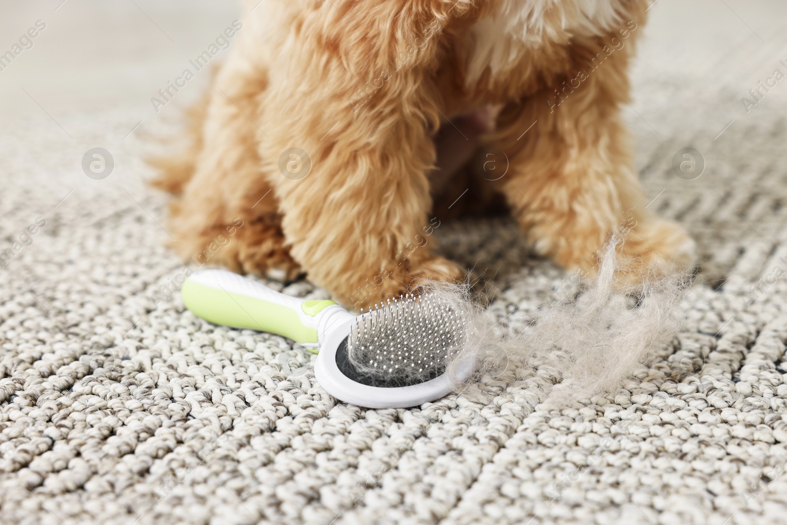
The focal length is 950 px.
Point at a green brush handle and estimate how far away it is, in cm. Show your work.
Location: (259, 307)
Opposite edges: (182, 288), (353, 316)
Span in the image = sqrt((353 - 182)**2 + (316 - 288)**2) = 173 px
Real span ~ 9.5 cm
Depth = focal length * real span / span in the image = 950 * 9.5 / 173 = 52.2 cm
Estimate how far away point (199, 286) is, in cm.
53.1
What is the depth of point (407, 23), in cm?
47.0
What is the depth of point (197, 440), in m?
0.44
